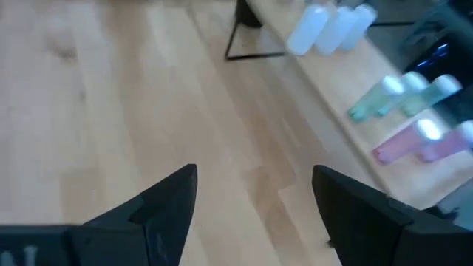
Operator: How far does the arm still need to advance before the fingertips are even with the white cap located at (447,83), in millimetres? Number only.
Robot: 212
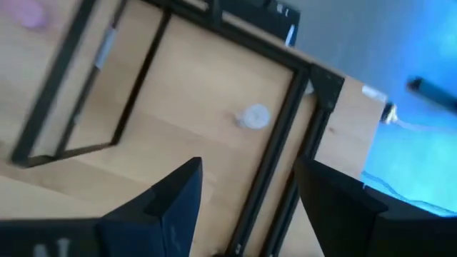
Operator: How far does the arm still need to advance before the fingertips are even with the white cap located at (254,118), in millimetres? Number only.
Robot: 191
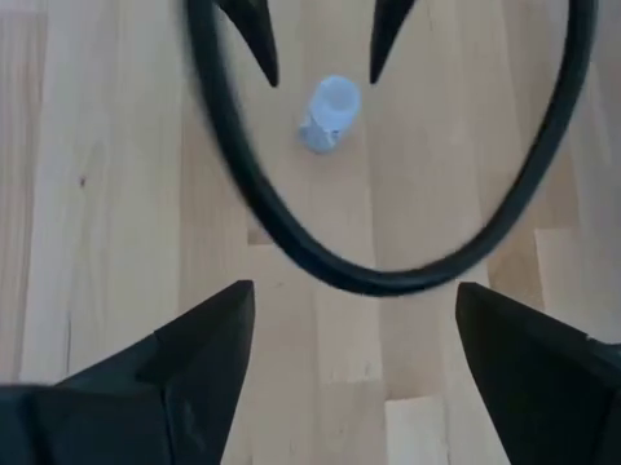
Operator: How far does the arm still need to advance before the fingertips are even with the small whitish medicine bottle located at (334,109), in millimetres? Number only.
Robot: 188
